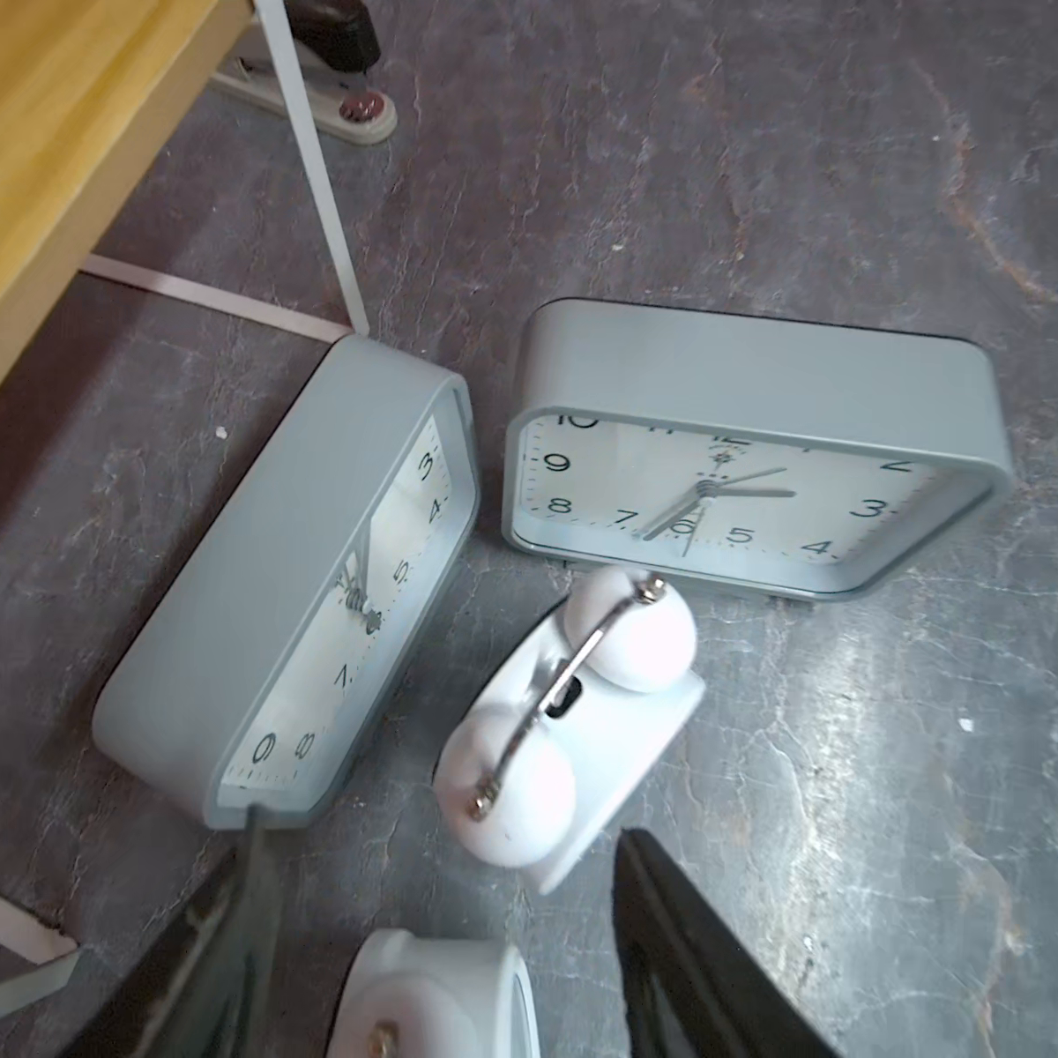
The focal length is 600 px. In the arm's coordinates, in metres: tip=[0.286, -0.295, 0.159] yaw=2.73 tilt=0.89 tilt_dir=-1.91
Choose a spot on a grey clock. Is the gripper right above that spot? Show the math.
Grey clock: pixel (833, 450)
Where the gripper would land: (464, 840)
Offset right in the image ~ 0.107 m
Offset up in the image ~ 0.094 m
Image right, in the arm's axes = (cos(yaw), sin(yaw)) = (cos(2.73), sin(2.73)) = (-0.916, 0.400)
Image up, in the arm's axes = (-sin(yaw), cos(yaw)) = (-0.400, -0.916)
Move = offset right * image right + offset up * image up = 0.107 * (-0.916, 0.400) + 0.094 * (-0.400, -0.916) = (-0.136, -0.043) m
New position = tip + move = (0.286, -0.295) + (-0.136, -0.043) = (0.150, -0.338) m
Length of the move = sqrt((-0.136)**2 + (-0.043)**2) = 0.143 m
Lined up (within 0.02 m)? 0.143 >= 0.02, so no
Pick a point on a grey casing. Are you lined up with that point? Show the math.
Grey casing: pixel (187, 689)
Where the gripper would land: (464, 840)
Offset right in the image ~ -0.072 m
Offset up in the image ~ 0.034 m
Image right, in the arm's axes = (cos(yaw), sin(yaw)) = (cos(2.73), sin(2.73)) = (-0.916, 0.400)
Image up, in the arm's axes = (-sin(yaw), cos(yaw)) = (-0.400, -0.916)
Move = offset right * image right + offset up * image up = -0.072 * (-0.916, 0.400) + 0.034 * (-0.400, -0.916) = (0.052, -0.060) m
New position = tip + move = (0.286, -0.295) + (0.052, -0.060) = (0.338, -0.355) m
Length of the move = sqrt(0.052**2 + (-0.060)**2) = 0.079 m
Lined up (within 0.02 m)? 0.079 >= 0.02, so no
